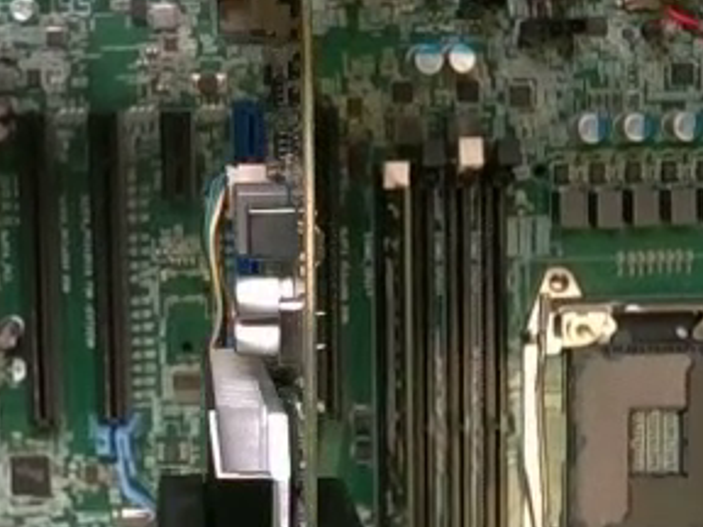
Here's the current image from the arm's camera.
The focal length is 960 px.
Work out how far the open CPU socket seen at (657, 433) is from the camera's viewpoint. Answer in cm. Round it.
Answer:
roughly 30 cm
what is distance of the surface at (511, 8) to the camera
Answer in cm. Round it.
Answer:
roughly 28 cm
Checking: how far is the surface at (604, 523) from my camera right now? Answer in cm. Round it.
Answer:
roughly 30 cm
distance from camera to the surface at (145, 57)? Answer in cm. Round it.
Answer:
roughly 27 cm
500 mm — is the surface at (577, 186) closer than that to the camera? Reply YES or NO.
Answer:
YES
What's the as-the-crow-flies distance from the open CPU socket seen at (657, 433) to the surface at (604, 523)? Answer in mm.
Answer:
roughly 30 mm
